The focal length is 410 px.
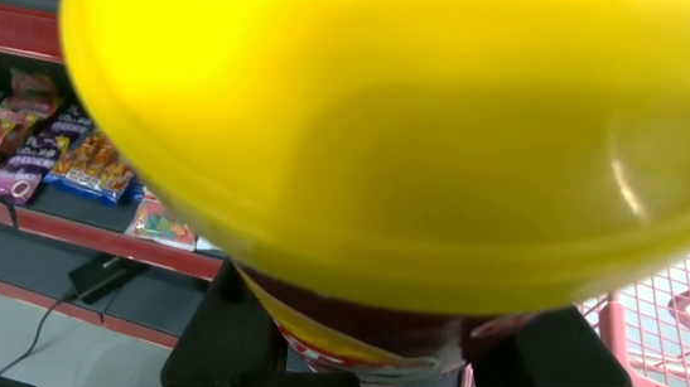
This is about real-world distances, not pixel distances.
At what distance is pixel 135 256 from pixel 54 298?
0.508 m

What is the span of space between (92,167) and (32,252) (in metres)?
0.550

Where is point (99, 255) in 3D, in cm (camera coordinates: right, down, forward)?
(-65.4, 16.5, 108.0)

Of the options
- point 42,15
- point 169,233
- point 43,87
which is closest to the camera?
point 42,15

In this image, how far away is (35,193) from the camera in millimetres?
746

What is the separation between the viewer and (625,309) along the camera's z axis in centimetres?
42.4

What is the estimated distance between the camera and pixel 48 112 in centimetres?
86.2

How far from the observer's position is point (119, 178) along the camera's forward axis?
73.3 cm

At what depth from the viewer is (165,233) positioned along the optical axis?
2.259 ft

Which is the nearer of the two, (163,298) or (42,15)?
(42,15)

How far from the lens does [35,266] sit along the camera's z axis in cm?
106.7

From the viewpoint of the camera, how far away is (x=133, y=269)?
1.073 m

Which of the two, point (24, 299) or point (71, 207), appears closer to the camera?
point (71, 207)

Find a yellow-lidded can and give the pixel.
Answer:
(414, 131)

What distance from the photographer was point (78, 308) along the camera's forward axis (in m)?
1.022

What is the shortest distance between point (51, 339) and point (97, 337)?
122mm

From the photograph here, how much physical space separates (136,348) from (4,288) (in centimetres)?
39.1

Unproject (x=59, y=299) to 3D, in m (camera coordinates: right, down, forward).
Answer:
(-0.720, 0.268, 1.023)
